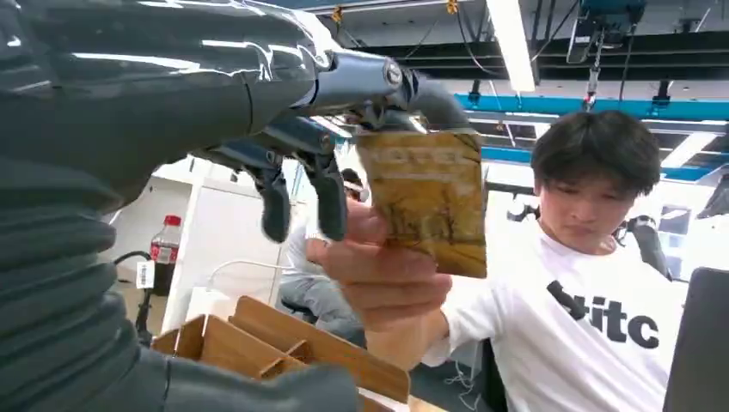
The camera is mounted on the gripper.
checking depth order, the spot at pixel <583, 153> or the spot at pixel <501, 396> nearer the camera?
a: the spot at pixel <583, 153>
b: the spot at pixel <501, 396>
a
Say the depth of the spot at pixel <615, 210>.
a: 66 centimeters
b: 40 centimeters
a
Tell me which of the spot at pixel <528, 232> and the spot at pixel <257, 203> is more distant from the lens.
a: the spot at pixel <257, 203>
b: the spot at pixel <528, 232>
b
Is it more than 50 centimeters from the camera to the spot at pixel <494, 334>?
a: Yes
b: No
a
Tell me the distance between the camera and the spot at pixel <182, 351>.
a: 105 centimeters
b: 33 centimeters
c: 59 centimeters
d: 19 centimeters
b
